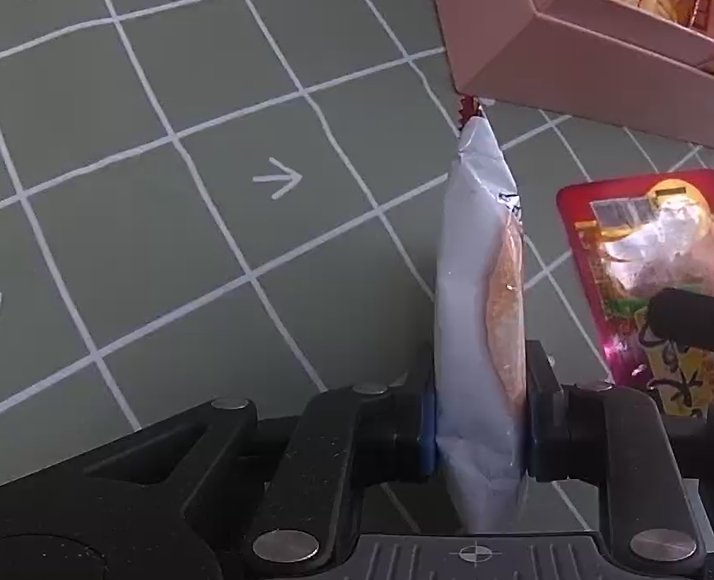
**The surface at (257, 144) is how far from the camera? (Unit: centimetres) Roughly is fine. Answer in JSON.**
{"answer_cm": 20}

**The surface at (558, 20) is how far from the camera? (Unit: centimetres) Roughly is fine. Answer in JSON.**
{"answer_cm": 20}

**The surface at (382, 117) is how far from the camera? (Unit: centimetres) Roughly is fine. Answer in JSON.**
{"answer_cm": 23}

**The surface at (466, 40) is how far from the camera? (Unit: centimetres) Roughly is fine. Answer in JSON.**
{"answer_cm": 24}

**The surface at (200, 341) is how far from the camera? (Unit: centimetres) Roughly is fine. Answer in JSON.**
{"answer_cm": 17}

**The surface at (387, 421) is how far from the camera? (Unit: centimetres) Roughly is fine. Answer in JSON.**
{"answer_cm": 10}

